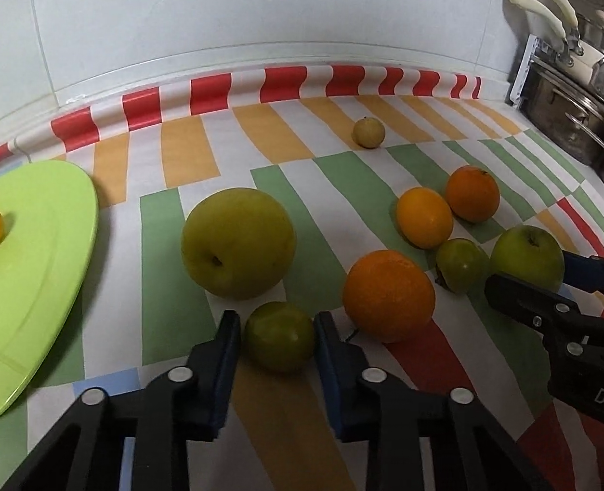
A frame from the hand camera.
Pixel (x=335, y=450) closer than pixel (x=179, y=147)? Yes.
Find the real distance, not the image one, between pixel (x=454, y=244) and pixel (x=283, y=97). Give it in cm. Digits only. 23.1
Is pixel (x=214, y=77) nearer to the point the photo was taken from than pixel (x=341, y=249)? No.
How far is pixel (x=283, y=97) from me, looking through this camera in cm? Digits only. 28.4
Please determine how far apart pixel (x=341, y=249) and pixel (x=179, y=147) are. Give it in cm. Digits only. 15.7
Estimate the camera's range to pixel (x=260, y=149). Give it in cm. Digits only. 22.2
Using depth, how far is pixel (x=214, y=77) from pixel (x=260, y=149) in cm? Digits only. 9.5
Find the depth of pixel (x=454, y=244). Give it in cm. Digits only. 14.5
